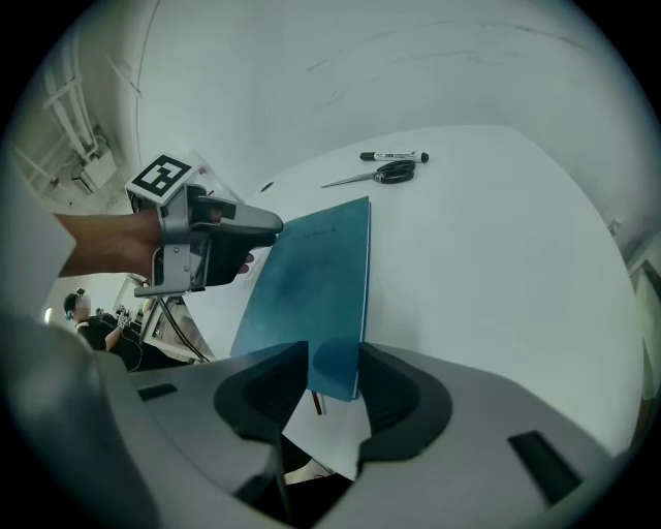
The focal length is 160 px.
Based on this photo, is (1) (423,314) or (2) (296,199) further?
(2) (296,199)

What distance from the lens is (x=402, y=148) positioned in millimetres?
265

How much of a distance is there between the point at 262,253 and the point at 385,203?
0.209 metres

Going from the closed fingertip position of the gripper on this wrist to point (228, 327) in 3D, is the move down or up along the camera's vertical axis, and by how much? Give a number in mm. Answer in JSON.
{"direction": "down", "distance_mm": 34}

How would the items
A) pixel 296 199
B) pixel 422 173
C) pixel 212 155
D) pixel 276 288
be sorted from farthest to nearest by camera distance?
pixel 212 155 → pixel 296 199 → pixel 422 173 → pixel 276 288

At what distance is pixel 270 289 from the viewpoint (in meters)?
0.170

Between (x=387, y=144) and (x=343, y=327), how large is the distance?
40.6cm

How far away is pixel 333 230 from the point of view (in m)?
0.183

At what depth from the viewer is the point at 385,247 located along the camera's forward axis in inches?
5.95

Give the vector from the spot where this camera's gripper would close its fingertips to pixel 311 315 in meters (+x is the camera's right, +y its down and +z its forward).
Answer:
(-0.012, -0.008, 0.030)

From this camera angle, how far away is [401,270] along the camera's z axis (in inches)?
5.16

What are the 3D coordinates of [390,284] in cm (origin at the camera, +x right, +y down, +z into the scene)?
(5.0, 1.6, 12.8)

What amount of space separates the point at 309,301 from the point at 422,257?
11.1 cm

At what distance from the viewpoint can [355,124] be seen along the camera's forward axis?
49.1 cm

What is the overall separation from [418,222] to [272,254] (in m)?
0.188

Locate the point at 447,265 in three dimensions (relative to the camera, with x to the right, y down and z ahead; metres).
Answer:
(0.096, -0.001, 0.113)

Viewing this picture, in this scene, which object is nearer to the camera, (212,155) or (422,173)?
(422,173)

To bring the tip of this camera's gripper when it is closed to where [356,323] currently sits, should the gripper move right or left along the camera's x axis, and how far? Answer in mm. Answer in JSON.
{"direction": "right", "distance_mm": 27}

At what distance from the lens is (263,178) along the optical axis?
0.927 metres

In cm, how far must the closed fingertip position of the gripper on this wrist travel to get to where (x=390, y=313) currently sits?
5.6

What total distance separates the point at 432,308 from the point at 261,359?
0.117m

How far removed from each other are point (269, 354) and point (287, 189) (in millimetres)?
430

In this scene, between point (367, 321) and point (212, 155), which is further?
point (212, 155)

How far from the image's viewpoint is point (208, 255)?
150 mm

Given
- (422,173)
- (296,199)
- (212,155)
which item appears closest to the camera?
(422,173)

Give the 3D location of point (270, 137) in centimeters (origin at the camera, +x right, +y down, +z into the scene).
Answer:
(-32.8, -67.3, 65.4)

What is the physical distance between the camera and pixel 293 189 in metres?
0.376
